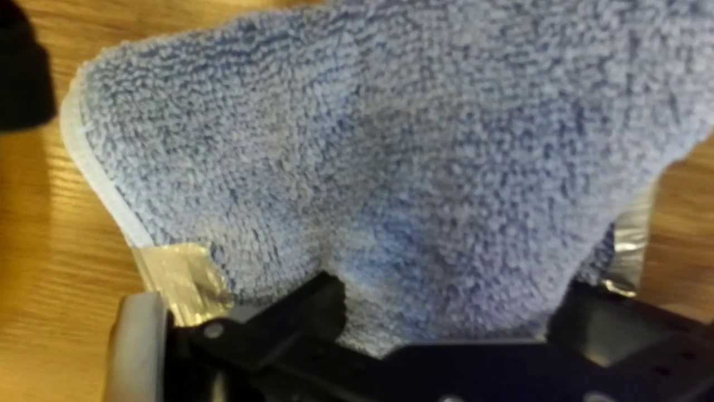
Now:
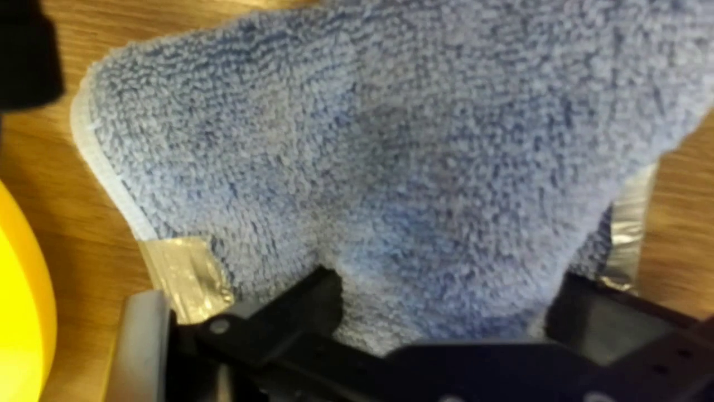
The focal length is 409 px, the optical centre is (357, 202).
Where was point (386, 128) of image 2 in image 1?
moved
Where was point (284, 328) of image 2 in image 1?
on the gripper
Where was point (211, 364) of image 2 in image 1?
on the gripper
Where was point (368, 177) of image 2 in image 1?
moved
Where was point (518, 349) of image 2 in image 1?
on the gripper
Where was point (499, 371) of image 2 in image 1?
on the gripper
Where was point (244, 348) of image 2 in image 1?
on the gripper
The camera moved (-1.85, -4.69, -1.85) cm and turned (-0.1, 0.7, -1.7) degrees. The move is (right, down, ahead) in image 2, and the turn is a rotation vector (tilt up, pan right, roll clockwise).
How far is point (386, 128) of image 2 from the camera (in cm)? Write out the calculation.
Match in image 1: it moved, so can't triangulate
Depth by eye ≈ 11.6 cm
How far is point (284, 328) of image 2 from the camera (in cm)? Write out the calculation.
Match in image 1: it moves with the camera, so can't triangulate
Depth by eye ≈ 9.9 cm
